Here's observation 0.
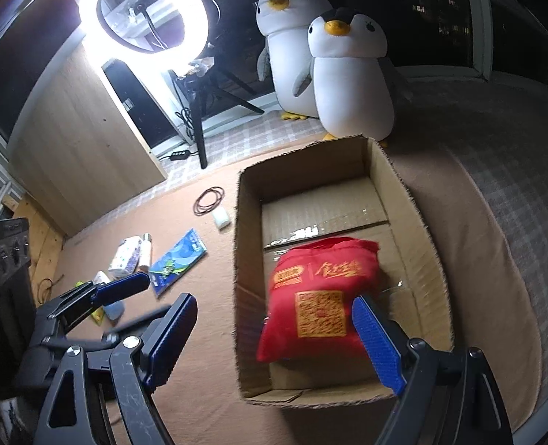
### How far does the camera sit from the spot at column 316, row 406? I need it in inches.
roughly 5 inches

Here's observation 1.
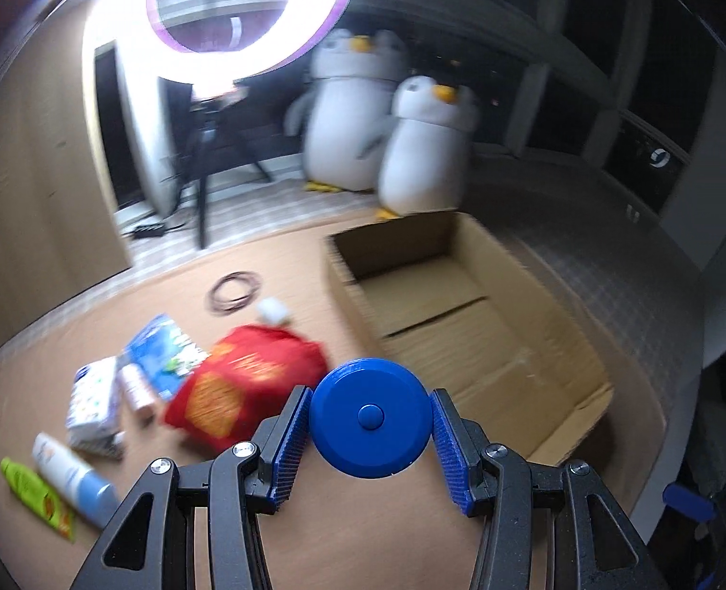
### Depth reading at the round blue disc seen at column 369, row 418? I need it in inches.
roughly 4 inches

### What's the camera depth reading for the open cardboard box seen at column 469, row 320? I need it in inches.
roughly 11 inches

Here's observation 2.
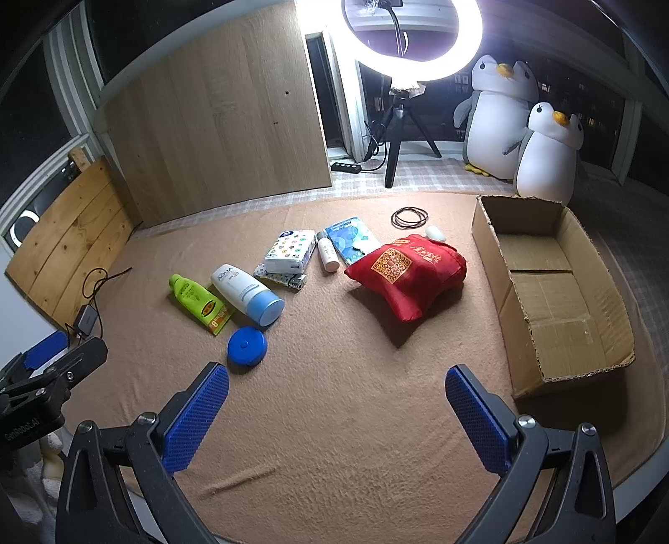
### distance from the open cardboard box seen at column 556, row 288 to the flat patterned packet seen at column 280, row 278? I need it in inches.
roughly 15 inches

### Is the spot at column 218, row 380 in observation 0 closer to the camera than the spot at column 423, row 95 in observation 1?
yep

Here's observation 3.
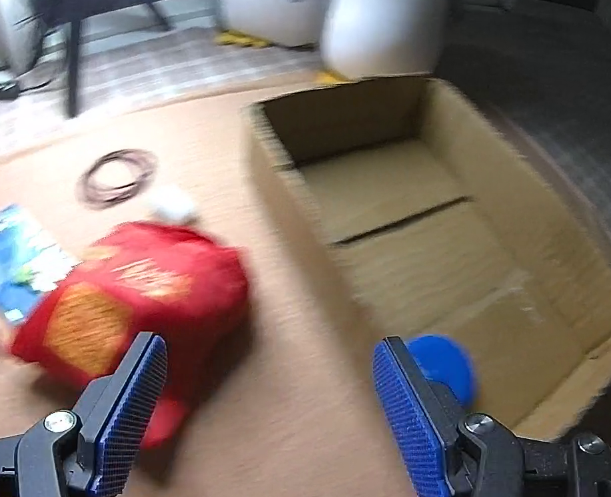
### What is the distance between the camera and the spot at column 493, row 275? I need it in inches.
roughly 11 inches

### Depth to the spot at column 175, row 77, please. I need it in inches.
roughly 15 inches

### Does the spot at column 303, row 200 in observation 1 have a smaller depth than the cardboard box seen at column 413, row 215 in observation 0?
nope

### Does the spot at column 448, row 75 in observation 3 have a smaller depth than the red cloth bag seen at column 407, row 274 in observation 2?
nope

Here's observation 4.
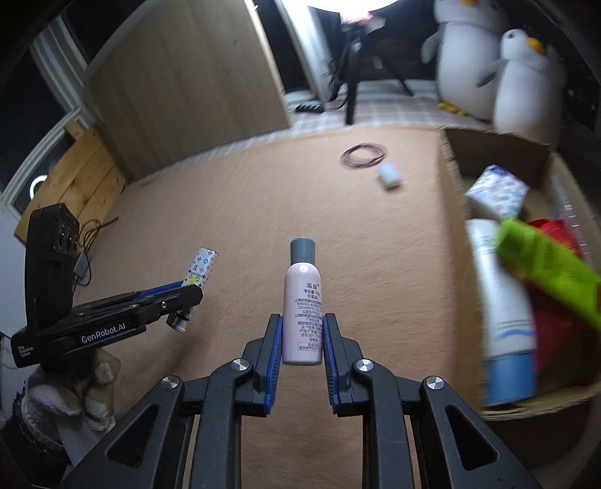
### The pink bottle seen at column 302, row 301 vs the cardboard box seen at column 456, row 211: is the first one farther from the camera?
nope

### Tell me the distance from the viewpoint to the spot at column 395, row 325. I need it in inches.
roughly 7 inches

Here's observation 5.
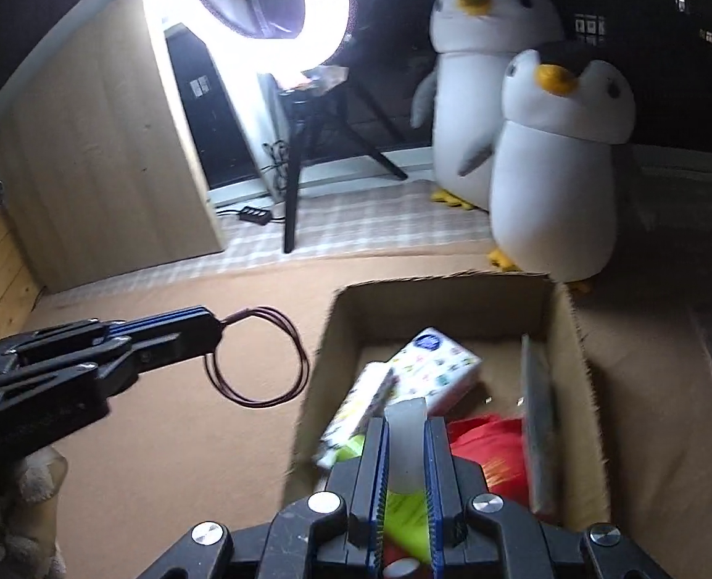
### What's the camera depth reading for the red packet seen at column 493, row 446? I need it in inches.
roughly 8 inches

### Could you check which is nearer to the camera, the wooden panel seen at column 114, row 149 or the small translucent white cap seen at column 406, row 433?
the small translucent white cap

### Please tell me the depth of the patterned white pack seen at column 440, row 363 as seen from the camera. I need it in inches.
roughly 10 inches

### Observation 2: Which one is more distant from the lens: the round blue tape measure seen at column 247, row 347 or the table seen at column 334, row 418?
the round blue tape measure

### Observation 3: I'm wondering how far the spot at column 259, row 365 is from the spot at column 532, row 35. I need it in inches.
roughly 31 inches

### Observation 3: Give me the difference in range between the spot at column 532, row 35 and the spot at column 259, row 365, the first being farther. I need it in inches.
roughly 17 inches

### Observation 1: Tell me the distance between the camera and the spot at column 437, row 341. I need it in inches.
roughly 11 inches

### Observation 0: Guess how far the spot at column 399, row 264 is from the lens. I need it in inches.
roughly 8 inches

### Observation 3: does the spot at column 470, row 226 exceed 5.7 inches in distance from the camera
yep

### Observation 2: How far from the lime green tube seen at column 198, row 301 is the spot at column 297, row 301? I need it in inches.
roughly 6 inches

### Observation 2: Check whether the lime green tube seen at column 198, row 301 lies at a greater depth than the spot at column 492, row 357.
yep

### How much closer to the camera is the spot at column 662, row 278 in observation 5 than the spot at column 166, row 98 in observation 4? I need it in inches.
3 inches

